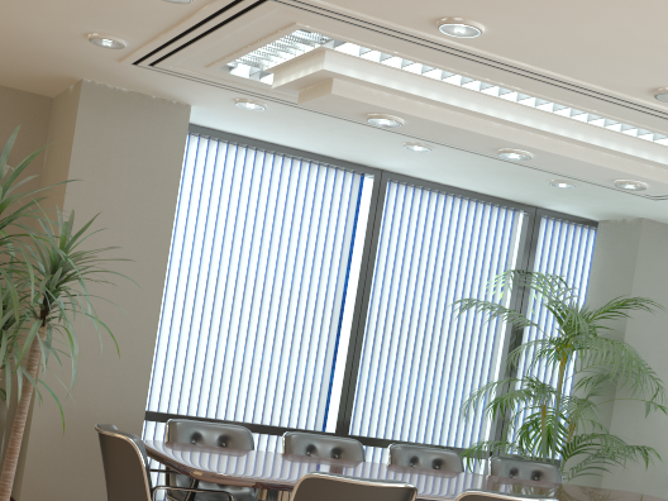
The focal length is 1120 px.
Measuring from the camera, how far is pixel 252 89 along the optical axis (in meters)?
7.27

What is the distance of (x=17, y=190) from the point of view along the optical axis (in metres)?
8.49

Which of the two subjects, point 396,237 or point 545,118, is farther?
point 396,237

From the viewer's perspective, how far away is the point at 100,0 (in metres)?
5.88

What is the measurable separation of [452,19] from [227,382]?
4527mm

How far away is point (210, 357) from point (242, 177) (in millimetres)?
1479

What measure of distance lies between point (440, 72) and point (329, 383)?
3.78 m

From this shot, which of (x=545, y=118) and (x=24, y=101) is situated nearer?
(x=545, y=118)

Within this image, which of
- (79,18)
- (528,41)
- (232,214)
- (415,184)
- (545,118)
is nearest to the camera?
(528,41)

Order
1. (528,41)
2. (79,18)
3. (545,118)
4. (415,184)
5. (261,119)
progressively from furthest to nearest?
1. (415,184)
2. (261,119)
3. (545,118)
4. (79,18)
5. (528,41)

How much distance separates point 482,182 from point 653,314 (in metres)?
2.05

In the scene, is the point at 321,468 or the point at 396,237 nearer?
the point at 321,468

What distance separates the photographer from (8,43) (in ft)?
23.3

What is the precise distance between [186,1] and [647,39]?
218cm

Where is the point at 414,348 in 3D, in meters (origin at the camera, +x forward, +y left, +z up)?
(9.83, -0.71, -0.87)

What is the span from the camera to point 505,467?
27.4ft

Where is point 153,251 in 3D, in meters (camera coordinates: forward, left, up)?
(7.98, 1.28, -0.01)

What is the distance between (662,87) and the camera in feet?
19.3

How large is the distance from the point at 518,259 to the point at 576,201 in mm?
853

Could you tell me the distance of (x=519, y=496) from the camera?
5679mm

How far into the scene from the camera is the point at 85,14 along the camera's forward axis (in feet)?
20.3

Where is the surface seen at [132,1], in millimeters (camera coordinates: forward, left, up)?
(5811, 1022, 1248)

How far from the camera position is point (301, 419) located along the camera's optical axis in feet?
30.5
